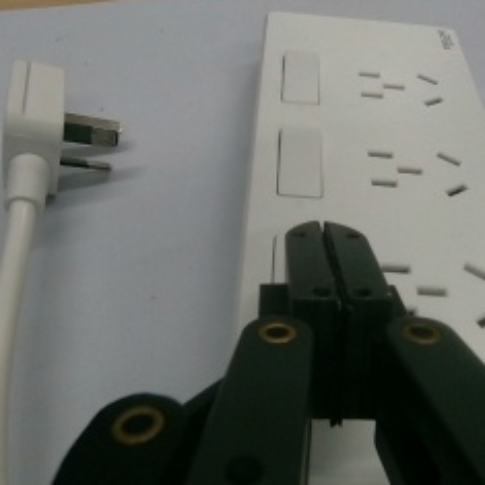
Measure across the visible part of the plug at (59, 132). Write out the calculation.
Actual size ~ 3.5 cm
Opposite edges: (4, 129), (119, 137)
Size in pixels = sqrt((119 - 4)**2 + (137 - 129)**2) = 115 px
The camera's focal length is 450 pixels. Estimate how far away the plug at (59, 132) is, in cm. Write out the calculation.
Depth = focal length * actual size / size in pixels = 450 * 3.5 / 115 = 13.7 cm
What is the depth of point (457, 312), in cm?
11.7
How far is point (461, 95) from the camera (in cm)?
17.1
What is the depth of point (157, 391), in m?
0.123
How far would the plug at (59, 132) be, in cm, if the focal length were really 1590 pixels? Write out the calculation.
Depth = focal length * actual size / size in pixels = 1590 * 3.5 / 115 = 48.4 cm
